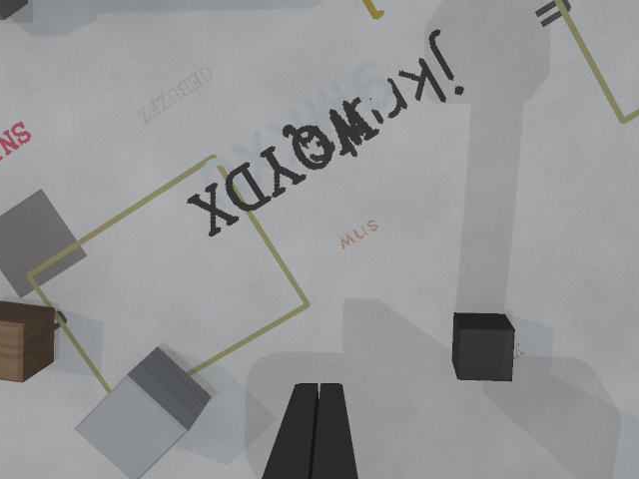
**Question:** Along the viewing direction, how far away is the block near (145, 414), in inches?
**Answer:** That's 7.0 inches.

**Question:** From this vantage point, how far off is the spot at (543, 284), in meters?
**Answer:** I'd say 0.182 meters.

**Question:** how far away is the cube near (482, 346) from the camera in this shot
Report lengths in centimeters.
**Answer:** Close to 17.1 centimeters.

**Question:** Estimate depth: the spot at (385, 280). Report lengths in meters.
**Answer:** 0.188 meters, roughly.

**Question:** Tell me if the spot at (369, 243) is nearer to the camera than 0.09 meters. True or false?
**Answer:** False

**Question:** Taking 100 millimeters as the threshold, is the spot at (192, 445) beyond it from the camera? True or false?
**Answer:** True

